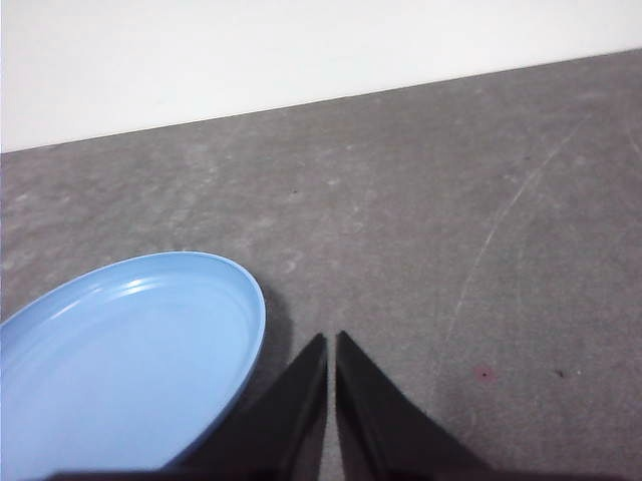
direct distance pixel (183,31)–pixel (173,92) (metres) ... 0.090
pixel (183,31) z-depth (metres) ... 0.635
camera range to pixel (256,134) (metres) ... 0.623
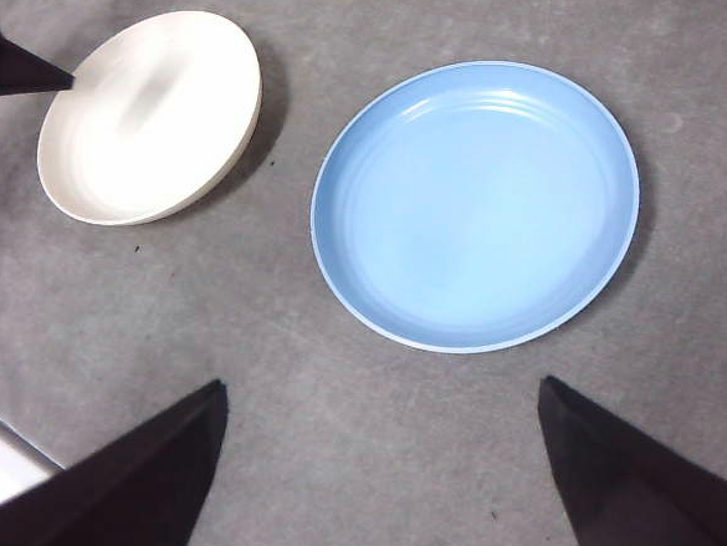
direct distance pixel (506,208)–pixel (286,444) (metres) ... 0.201
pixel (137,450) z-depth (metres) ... 0.092
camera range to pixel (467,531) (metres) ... 0.299
